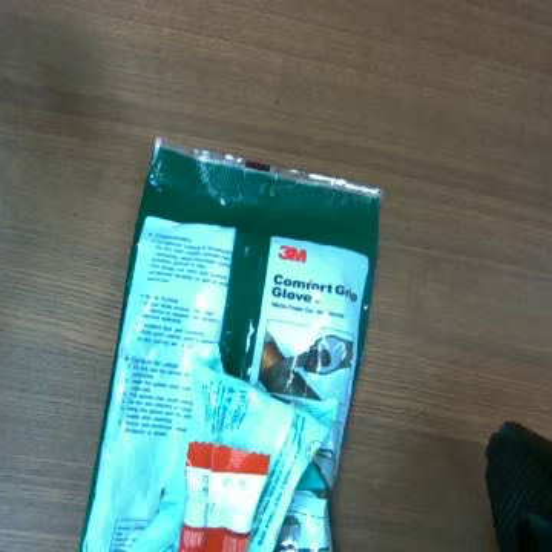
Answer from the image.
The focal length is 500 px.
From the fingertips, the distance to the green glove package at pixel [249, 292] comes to 17.6 cm.
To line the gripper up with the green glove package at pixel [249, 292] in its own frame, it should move 0.7 cm to the right and 5.4 cm down.
